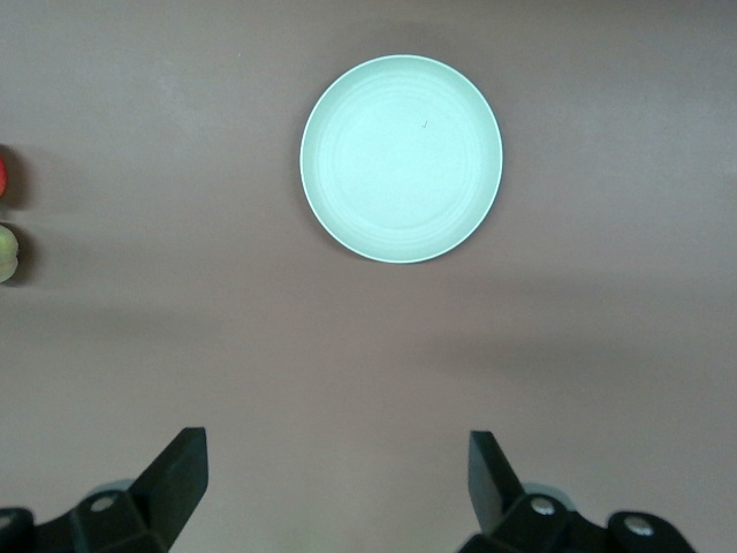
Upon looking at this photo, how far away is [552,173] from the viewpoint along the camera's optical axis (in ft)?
1.691

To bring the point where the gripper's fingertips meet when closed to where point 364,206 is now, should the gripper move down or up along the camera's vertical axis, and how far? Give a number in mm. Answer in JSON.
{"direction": "up", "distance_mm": 144}

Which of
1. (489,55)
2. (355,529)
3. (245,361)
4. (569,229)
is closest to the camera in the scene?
(489,55)

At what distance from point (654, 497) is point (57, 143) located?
2.898 ft

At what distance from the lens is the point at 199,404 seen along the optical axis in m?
0.587

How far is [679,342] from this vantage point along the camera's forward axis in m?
0.554

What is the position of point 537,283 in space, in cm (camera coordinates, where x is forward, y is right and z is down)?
(54.3, 20.2, 0.7)

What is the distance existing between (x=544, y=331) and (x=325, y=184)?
322mm

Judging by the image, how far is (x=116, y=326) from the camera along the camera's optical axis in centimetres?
56.6

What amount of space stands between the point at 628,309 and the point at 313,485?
1.539 ft

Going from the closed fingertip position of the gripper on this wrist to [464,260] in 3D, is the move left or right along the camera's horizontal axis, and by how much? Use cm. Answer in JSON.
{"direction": "right", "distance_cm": 12.3}

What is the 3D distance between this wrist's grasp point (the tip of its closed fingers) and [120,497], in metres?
0.076

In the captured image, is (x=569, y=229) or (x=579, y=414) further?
(x=579, y=414)

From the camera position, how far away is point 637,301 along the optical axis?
0.544m

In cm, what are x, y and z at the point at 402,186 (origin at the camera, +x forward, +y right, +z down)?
(52.0, 3.6, -10.7)

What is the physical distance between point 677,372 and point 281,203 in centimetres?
54.0

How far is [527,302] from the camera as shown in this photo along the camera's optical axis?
0.548m

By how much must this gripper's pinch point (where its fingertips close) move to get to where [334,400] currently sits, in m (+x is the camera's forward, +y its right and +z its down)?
(0.417, -0.037, 0.099)

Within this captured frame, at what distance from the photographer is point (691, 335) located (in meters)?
0.552

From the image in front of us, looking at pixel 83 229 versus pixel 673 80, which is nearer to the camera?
pixel 673 80

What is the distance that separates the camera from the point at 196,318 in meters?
0.562

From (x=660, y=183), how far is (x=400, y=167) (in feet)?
1.000

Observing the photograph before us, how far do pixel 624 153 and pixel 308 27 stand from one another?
0.386 metres

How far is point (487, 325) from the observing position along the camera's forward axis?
55.5cm

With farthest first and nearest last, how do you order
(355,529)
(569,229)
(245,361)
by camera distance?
(355,529), (245,361), (569,229)

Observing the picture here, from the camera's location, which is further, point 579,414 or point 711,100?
point 579,414

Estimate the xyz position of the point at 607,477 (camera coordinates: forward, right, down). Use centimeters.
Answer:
(59.2, 31.6, 26.7)
